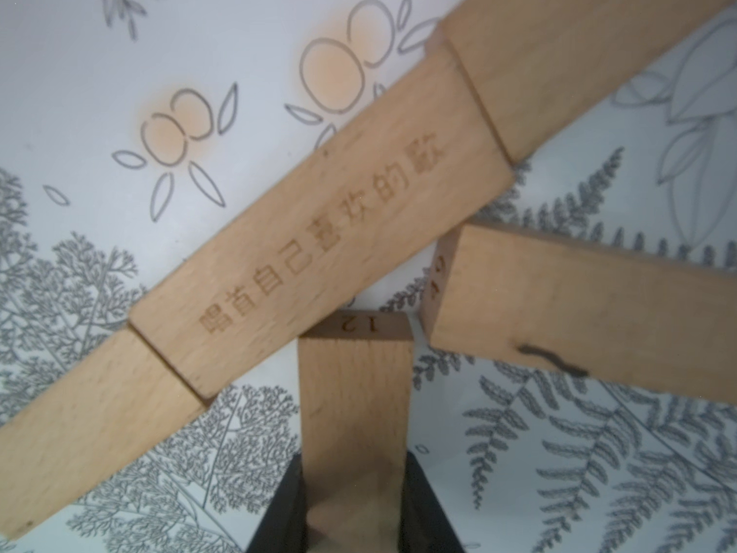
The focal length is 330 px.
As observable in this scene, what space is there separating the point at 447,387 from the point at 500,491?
40mm

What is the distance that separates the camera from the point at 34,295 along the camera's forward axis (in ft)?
0.252

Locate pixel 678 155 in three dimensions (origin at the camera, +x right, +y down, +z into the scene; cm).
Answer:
(6.5, -2.4, 7.4)

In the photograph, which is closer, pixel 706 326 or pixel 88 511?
pixel 706 326

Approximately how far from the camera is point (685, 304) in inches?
2.73

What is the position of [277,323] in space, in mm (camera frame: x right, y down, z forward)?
(-19, 9, 66)

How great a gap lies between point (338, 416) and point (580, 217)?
2.69 inches

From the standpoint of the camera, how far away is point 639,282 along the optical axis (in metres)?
0.067

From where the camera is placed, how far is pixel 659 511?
10.7 cm

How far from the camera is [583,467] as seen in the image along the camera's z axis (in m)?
0.100

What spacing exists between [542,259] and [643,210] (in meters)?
0.032

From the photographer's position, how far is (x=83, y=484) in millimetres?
78

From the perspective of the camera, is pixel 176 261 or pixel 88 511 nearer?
pixel 176 261

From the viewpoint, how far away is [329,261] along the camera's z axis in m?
0.063

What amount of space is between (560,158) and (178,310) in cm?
8.5

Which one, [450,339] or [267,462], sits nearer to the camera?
[450,339]

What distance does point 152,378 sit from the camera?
6.9cm

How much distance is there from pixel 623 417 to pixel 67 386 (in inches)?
5.55

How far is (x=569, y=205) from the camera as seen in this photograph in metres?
0.076

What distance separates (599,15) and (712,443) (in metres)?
0.113

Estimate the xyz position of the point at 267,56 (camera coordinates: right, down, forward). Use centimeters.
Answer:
(-2.0, -4.0, 6.4)
